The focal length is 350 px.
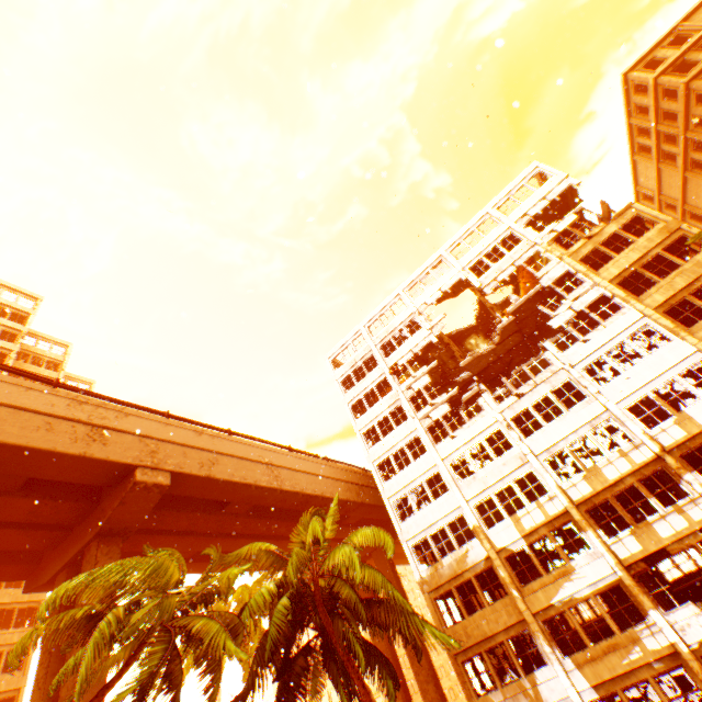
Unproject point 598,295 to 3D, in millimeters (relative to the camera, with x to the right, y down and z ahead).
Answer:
(15426, -3455, 21891)

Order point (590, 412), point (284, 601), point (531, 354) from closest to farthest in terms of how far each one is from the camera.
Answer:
point (284, 601) < point (590, 412) < point (531, 354)

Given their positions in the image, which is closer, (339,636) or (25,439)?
(339,636)

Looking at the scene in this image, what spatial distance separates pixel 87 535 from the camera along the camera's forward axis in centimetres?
1705

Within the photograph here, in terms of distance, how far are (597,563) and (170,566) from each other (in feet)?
62.0

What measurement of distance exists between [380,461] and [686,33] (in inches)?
1818

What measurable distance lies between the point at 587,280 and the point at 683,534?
14565mm

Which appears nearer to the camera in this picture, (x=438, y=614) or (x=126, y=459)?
(x=126, y=459)

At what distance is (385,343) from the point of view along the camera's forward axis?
31.6 m

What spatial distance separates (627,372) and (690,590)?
17384mm

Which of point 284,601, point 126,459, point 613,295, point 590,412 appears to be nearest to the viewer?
point 284,601

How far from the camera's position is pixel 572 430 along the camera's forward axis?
19.8m

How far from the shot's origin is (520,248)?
26.5 metres

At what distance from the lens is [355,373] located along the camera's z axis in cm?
3416

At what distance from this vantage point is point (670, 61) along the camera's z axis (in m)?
30.8

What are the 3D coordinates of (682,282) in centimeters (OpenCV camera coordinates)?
(1824, -377, 1930)

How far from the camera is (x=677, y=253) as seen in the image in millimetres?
20172

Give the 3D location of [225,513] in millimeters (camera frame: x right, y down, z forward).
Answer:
(-8084, 10485, 22594)

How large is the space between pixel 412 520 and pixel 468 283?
65.3 ft

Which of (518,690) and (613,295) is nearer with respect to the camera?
(518,690)

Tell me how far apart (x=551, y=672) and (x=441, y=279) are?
25405mm

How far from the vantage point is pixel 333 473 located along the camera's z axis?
27.7m

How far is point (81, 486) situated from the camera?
57.1ft
